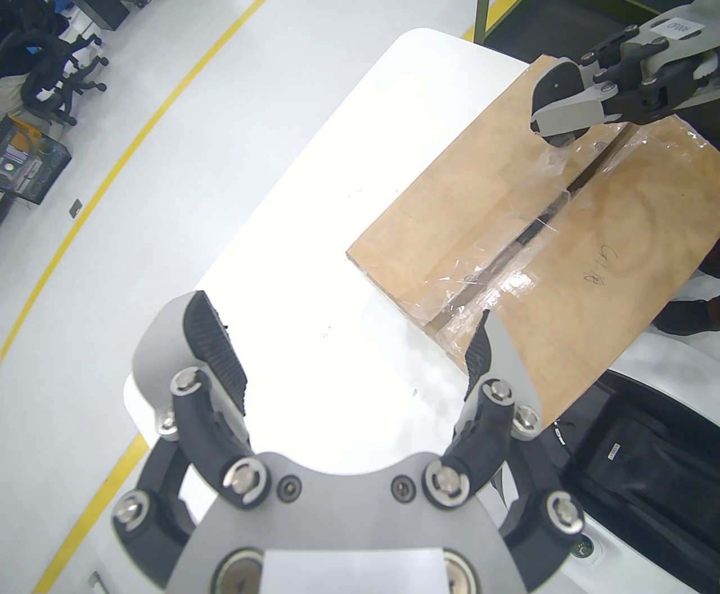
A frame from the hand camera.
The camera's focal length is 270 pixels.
point (637, 260) camera depth: 8.4 in
point (127, 305) depth (from camera): 56.1 in
point (280, 277) distance from lens: 19.4 in
